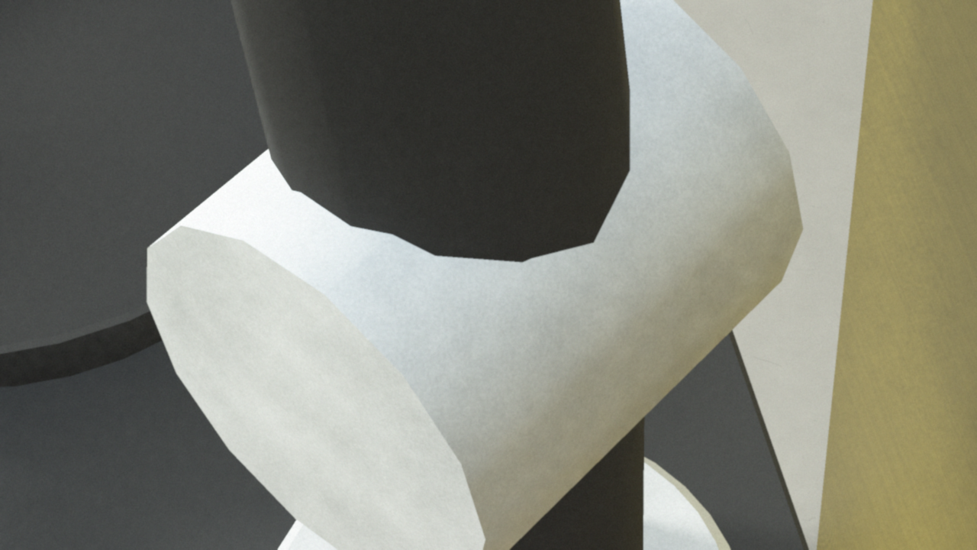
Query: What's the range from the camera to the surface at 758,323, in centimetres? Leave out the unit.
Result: 189
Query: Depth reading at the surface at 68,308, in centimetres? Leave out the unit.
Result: 78
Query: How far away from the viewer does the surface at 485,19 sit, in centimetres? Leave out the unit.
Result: 46
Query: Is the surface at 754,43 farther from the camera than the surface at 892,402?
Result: Yes
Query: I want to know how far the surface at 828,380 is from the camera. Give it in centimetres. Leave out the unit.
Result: 186
